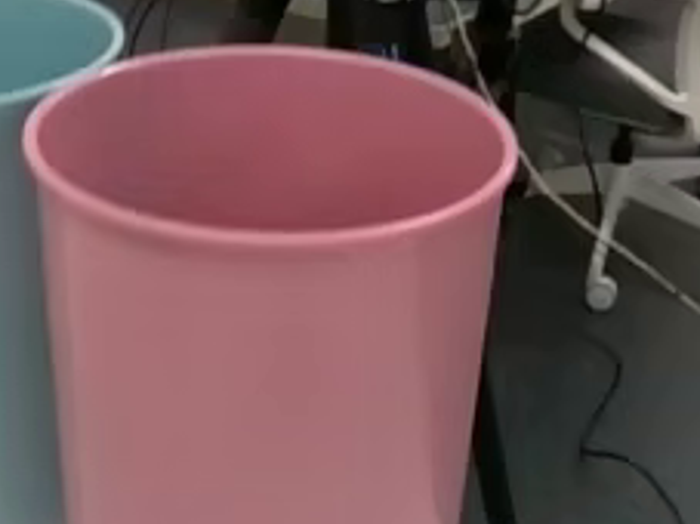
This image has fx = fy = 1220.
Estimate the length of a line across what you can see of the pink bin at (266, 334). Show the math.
Actual span ~ 13.9 cm
Edges: (60, 406), (470, 406)
Span in the image = 470 - 60 = 410 px
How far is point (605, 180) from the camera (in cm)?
261.0
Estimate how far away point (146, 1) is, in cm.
225.9
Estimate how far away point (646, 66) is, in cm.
249.1
